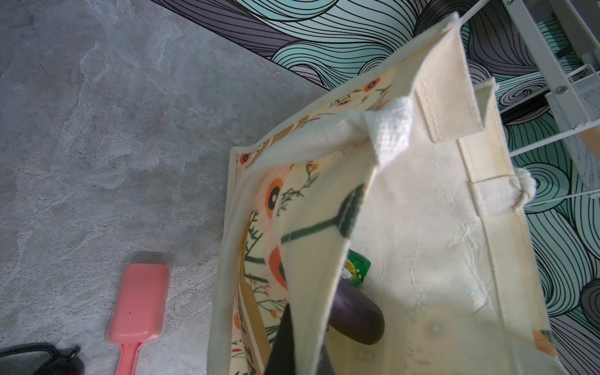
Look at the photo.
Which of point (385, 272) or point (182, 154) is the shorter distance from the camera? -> Point (385, 272)
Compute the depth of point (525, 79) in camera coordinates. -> About 0.596 m
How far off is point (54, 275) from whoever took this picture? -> About 0.228 m
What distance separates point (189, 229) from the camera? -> About 0.307 m
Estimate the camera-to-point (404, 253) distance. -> About 0.278 m
